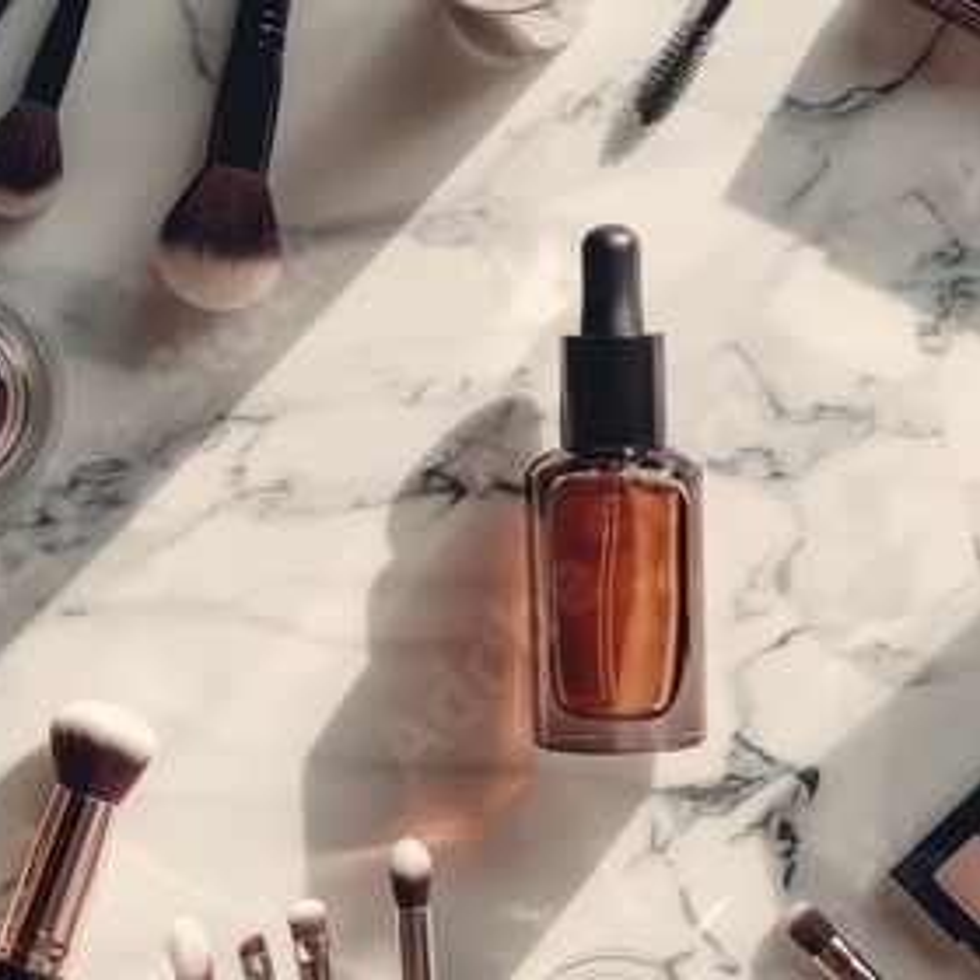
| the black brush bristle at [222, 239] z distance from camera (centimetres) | 57.7 |
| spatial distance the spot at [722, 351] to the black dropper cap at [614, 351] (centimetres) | 5.0 |
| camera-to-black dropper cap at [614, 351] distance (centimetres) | 56.3 |
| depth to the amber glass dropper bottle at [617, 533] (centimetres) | 58.1 |
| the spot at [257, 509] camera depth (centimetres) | 60.0 |
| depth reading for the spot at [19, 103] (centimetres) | 58.5 |
